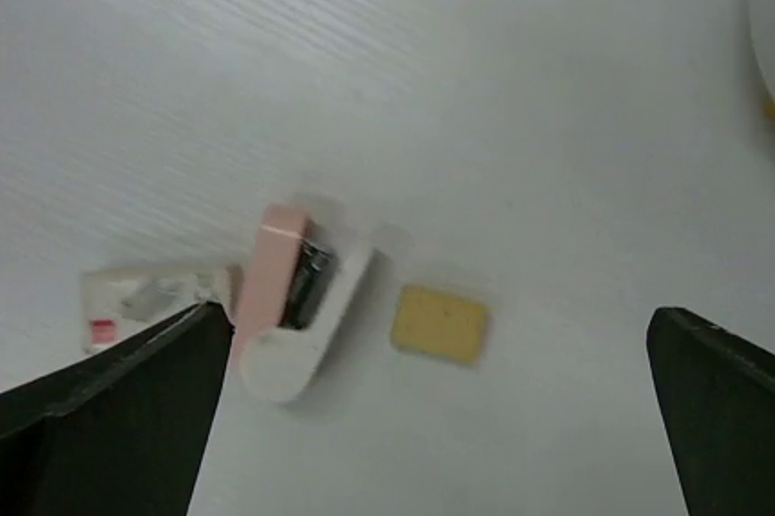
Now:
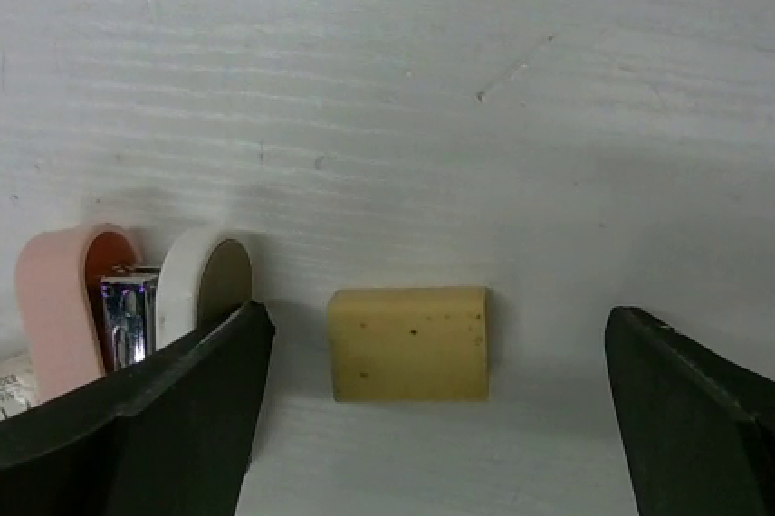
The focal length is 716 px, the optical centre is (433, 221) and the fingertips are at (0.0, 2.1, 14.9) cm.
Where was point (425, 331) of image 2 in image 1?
[452, 314]
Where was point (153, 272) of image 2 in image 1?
[322, 253]
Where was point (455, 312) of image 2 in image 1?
[471, 310]
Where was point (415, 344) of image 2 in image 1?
[445, 321]
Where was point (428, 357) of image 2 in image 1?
[449, 331]
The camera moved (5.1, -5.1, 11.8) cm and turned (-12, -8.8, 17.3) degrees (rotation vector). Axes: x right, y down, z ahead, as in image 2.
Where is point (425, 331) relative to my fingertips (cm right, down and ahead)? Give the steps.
In image 1: (452, 314)
Lens distortion: small
Corrected for the turn = (452, 314) rotated by (12, 8.8, -17.3) degrees = (566, 139)
Disparity in y = 139 - 331 = -192 px
Pixels from centre = 139 - 221 = -82 px
Depth = (focal length × move down - pixels from centre × move ahead) / disparity = (716 × (-5.1) - (-82) × 11.8) / (-192) = (-3651.6 - (-967.6)) / (-192) = -2684 / (-192) = 14.0 cm
Right of the camera = (x - centre x) × depth / focal length = (425 - 433) × 14.0 / 716 = -0.2 cm
Down from the camera = (y - centre y) × depth / focal length = (331 - 221) × 14.0 / 716 = 2.2 cm
Offset = (right, down, depth) - fingertips = (-0.2, 2.2, 14.0) - (0.0, 2.1, 14.9) = (-0.2, 0.1, -0.9) cm
Between the fingers? yes
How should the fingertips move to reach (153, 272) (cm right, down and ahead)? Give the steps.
In image 1: (322, 253)
Lens distortion: small
Corrected for the turn = (322, 253) rotated by (12, 8.8, -17.3) degrees = (423, 120)
Disparity in x = 423 - 153 = 270 px
Pixels from centre = 423 - 433 = -10 px
Depth = (focal length × move right - pixels from centre × move ahead) / disparity = (716 × 5.1 - (-10) × 11.8) / 270 = (3651.6 - (-118)) / 270 = 3769.6 / 270 = 14.0 cm
Right of the camera = (x - centre x) × depth / focal length = (153 - 433) × 14.0 / 716 = -5.5 cm
Down from the camera = (y - centre y) × depth / focal length = (272 - 221) × 14.0 / 716 = 1.0 cm
Offset = (right, down, depth) - fingertips = (-5.5, 1.0, 14.0) - (0.0, 2.1, 14.9) = (-5.5, -1.1, -0.9) cm
Between the fingers? no
